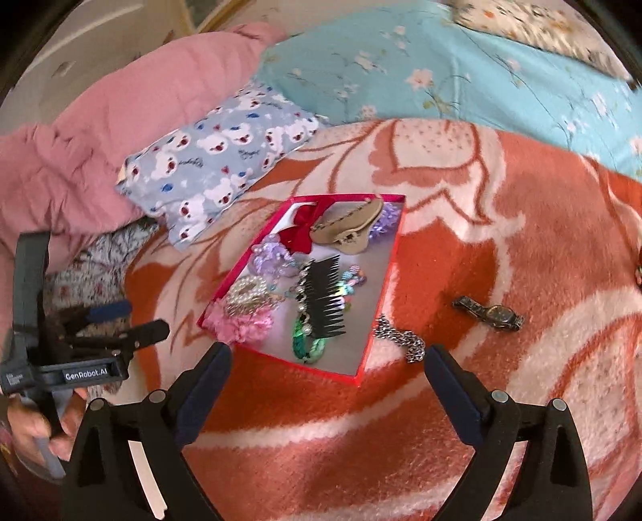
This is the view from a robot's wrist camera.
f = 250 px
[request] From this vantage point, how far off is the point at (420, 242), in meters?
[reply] 0.323 meters.
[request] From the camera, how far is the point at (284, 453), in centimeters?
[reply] 17.8 centimeters.
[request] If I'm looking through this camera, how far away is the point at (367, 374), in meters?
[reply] 0.226 meters.
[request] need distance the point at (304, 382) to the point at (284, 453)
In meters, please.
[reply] 0.076 meters.
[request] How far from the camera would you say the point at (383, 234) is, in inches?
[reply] 13.2 inches.
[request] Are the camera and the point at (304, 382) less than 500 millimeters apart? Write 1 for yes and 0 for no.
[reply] 1
